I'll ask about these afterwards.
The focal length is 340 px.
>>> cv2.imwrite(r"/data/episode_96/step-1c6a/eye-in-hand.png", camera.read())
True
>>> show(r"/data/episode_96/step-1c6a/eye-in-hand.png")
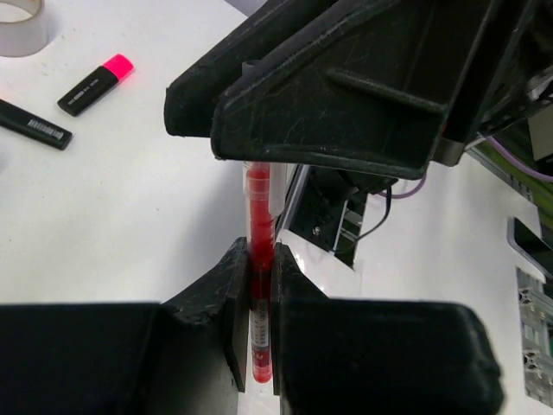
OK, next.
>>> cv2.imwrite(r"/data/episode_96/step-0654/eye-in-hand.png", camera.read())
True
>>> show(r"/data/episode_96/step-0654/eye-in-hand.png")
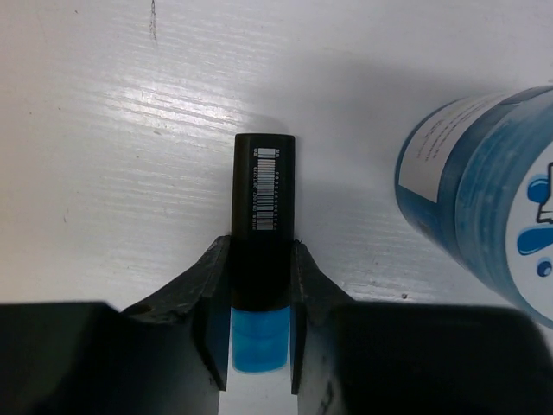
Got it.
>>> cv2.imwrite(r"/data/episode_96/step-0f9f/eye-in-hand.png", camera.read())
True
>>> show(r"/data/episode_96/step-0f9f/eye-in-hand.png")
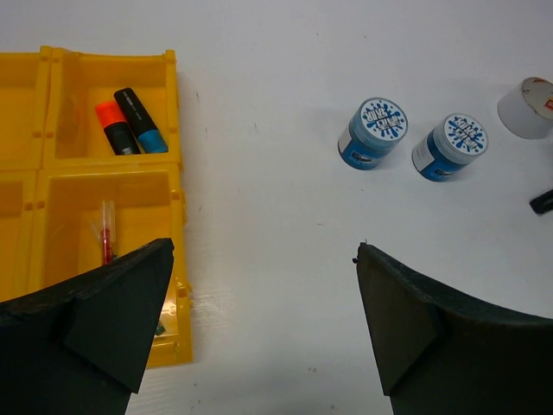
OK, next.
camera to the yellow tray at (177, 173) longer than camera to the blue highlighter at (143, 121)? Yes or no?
no

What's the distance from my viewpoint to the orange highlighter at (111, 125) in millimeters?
Approximately 386 millimeters.

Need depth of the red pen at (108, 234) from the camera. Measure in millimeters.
I'd estimate 347 millimeters.

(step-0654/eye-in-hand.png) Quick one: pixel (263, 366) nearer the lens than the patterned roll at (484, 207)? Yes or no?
no

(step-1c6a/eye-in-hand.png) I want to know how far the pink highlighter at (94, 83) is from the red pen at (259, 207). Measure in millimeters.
Around 387 millimeters.

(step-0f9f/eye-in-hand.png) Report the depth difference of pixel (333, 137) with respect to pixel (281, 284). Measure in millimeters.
by 85 millimeters

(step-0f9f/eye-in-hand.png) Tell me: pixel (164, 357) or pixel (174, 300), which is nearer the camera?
pixel (164, 357)

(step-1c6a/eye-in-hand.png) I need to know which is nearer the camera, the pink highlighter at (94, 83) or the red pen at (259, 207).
The red pen, I think.

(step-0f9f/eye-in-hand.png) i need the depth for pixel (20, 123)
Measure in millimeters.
It's 385 millimeters away.

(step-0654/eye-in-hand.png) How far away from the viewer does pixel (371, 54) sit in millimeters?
Approximately 135 millimeters.

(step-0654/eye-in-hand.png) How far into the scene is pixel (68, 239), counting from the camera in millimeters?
I'd estimate 153 millimeters.

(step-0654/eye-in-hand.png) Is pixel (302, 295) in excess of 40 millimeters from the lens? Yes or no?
yes

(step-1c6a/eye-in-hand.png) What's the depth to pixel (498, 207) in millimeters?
731 millimeters or so.

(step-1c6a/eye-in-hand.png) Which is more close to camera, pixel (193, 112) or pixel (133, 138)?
Pixel (193, 112) is closer.

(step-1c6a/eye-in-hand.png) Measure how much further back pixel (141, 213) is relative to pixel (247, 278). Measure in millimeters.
276 millimeters farther.

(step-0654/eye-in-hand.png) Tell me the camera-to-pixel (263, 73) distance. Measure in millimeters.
Somewhere near 137 millimeters.

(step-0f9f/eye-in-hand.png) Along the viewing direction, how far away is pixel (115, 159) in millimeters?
It's 312 millimeters away.

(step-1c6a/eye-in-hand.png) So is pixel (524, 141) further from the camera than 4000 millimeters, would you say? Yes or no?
no

